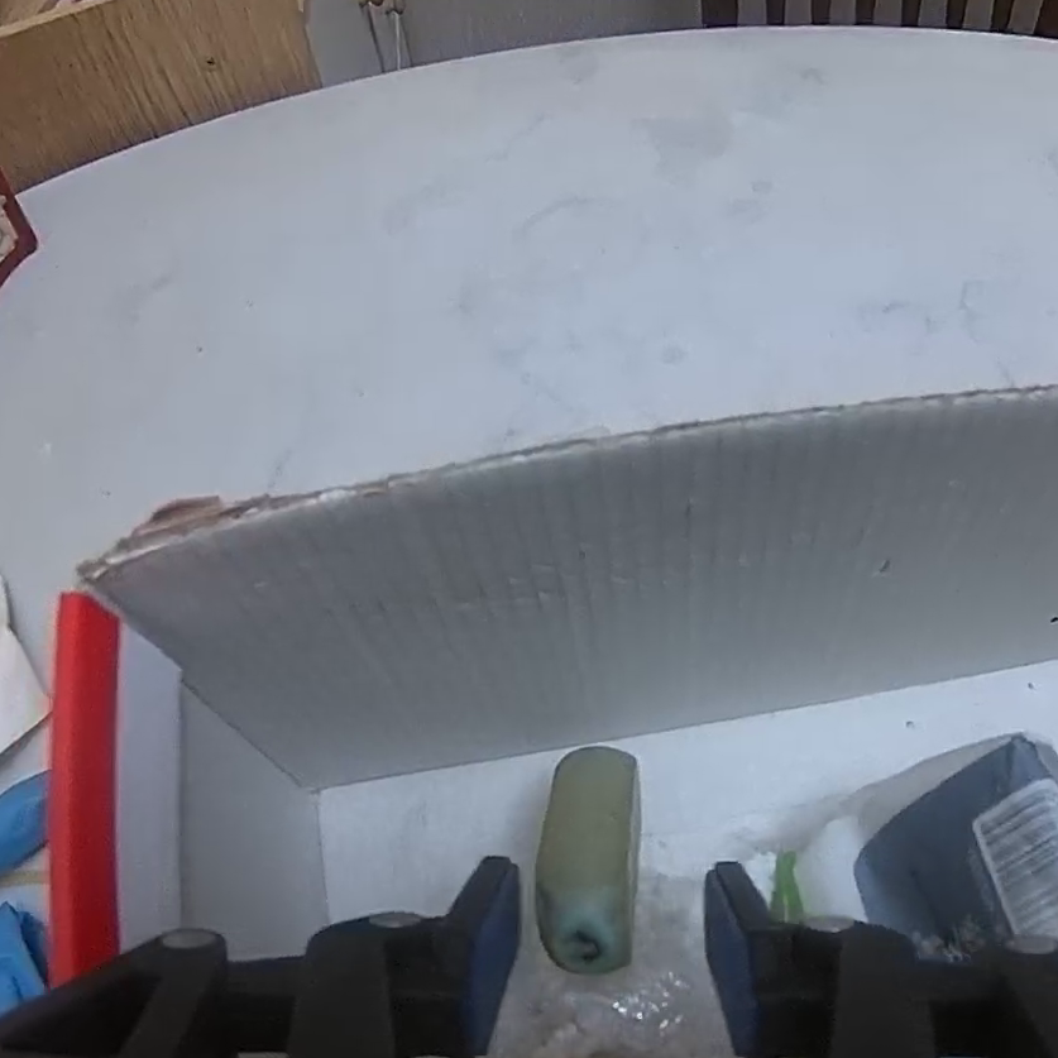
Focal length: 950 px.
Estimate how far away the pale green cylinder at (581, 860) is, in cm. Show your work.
Physical size: about 1.8 cm
Endpoints: (535, 858), (639, 864)
Size in the image = sqrt((639 - 535)^2 + (864 - 858)^2) = 104 px
Depth = focal length * physical size / size in the image = 950 * 1.8 / 104 = 16.4 cm
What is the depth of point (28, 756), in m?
0.22
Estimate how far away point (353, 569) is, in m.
0.13
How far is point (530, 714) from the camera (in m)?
0.19
